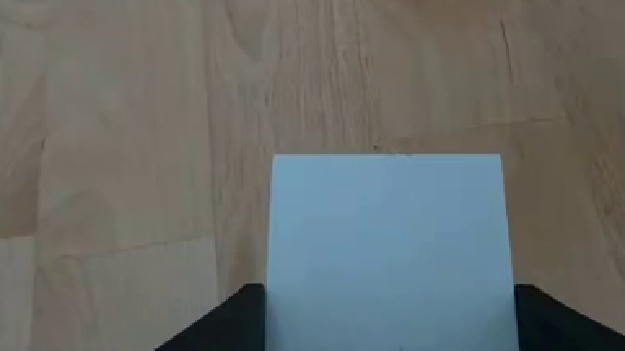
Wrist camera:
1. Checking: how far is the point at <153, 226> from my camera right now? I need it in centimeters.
11.3 centimeters
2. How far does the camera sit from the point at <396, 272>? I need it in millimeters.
99 millimeters
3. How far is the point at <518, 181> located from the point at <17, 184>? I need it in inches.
4.4 inches
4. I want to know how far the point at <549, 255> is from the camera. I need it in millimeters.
97 millimeters
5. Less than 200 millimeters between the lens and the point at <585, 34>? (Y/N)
Y
